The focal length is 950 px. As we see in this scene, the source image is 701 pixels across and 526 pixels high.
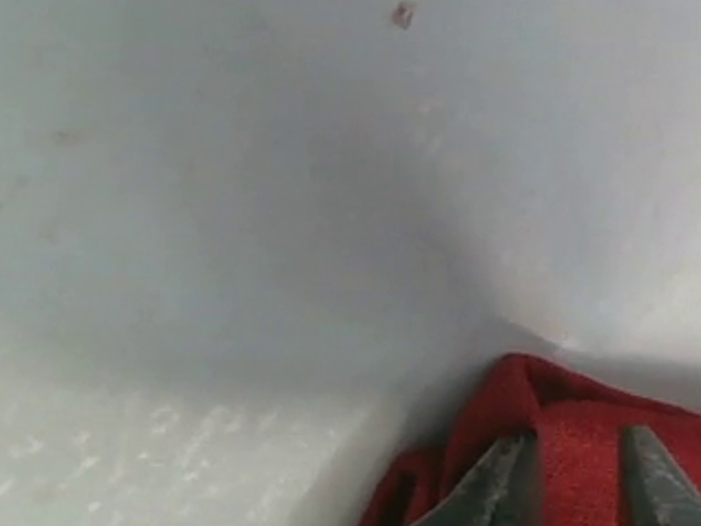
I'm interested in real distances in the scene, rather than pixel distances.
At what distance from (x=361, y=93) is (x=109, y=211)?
28mm

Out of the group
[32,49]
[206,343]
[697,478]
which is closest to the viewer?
[32,49]

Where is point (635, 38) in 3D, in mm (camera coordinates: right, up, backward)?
(35, 28, -116)

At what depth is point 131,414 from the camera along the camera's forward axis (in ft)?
0.389

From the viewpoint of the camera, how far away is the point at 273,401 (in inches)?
4.98

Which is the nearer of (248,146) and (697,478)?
(248,146)

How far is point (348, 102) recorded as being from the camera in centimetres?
10.5

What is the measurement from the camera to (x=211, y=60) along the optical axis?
3.82 inches

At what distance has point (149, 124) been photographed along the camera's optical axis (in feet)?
0.323

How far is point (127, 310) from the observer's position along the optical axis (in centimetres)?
11.0

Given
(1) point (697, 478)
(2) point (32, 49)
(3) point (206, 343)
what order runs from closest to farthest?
(2) point (32, 49)
(3) point (206, 343)
(1) point (697, 478)

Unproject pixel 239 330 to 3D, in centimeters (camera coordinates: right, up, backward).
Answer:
(-1.2, -0.8, -11.8)

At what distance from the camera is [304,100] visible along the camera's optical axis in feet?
0.339

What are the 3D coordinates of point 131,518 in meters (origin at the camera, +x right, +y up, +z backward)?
(-0.027, -0.033, -0.128)

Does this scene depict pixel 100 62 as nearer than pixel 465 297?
Yes

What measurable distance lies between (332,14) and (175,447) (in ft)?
0.189

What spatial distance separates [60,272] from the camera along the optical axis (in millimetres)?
104

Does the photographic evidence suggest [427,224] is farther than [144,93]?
Yes

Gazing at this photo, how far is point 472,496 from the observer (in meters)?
0.105

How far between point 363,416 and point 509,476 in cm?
2.9

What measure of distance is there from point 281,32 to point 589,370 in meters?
0.082

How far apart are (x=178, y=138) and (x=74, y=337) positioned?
0.025 meters

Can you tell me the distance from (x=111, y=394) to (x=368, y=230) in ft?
0.112
